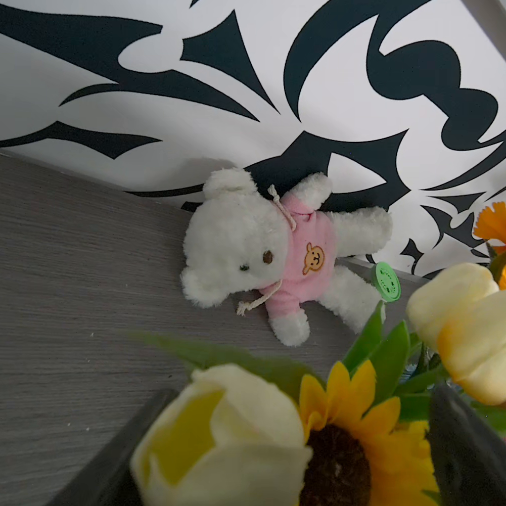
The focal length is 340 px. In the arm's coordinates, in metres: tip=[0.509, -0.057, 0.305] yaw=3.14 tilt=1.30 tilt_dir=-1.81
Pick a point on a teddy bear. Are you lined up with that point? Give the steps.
Teddy bear: at (261, 244)
Spot straight below the gripper: (63, 495)
Error right in the image ≈ 0.089 m
Error up in the image ≈ 0.202 m
Image right, in the arm's axes = (cos(yaw), sin(yaw)) = (cos(3.14), sin(3.14)) = (-1.000, 0.002)
Image up, in the arm's axes = (-sin(yaw), cos(yaw)) = (-0.002, -1.000)
Move = error right · image right + error up · image up = 0.089 · (-1.000, 0.002) + 0.202 · (-0.002, -1.000) = (-0.089, -0.202) m
Target = tip + move = (0.509, -0.057) + (-0.089, -0.202) = (0.420, -0.259) m
Distance to move = √((-0.089)² + (-0.202)²) = 0.221 m
Lined up (within 0.02 m)? 0.221 ≥ 0.02, so no
